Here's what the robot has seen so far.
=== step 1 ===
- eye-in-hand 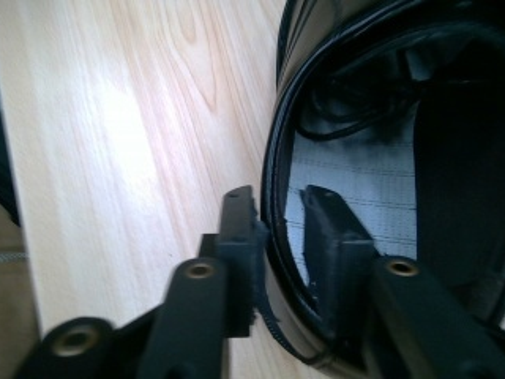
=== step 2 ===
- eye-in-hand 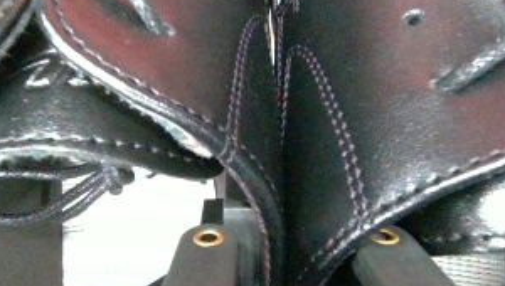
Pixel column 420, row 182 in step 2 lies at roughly 3in from the camera.
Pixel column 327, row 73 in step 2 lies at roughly 4in from the camera.
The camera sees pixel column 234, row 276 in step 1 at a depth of 3in.
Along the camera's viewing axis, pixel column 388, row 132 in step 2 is 3in out.
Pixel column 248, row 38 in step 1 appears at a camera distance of 8in.
